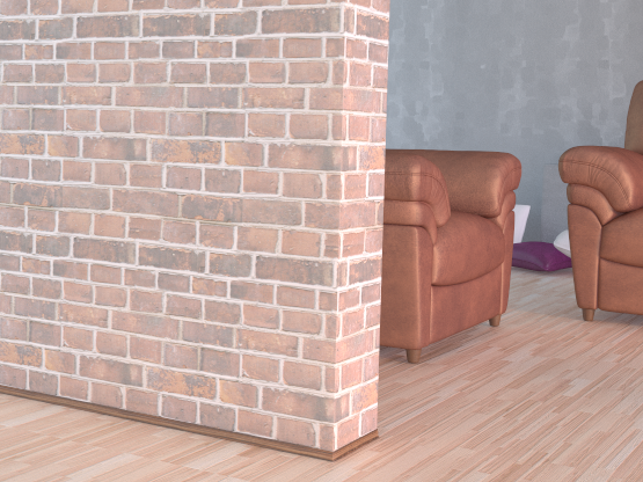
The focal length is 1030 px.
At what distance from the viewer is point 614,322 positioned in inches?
151

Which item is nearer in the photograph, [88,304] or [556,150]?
[88,304]

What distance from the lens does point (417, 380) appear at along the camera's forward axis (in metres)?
2.87

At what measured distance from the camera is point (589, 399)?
2.71 metres

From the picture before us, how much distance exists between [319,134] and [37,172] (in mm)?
803

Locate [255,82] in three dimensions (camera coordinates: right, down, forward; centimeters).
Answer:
(-14, -34, 219)

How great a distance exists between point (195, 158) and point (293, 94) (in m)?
0.29

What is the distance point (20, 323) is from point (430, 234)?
3.88ft

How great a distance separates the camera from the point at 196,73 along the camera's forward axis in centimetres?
227

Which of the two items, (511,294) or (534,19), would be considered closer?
(511,294)

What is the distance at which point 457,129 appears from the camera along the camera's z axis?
5.87m

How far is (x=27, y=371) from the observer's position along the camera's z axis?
2601mm

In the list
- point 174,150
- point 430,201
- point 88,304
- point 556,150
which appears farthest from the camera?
point 556,150

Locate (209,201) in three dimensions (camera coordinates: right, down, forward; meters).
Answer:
(-0.25, -0.09, 2.28)

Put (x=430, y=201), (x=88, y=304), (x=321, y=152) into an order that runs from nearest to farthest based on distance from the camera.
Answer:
(x=321, y=152) < (x=88, y=304) < (x=430, y=201)

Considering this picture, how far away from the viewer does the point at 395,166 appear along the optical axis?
2.93 metres

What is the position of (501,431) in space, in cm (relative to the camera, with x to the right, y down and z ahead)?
(42, 44, 240)

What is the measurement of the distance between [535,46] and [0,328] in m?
3.79

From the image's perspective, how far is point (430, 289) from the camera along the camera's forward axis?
3060mm

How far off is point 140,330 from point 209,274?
0.79ft

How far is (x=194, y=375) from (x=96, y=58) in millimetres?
773

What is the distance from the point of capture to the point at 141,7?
2.33 m

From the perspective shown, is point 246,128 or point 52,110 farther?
point 52,110
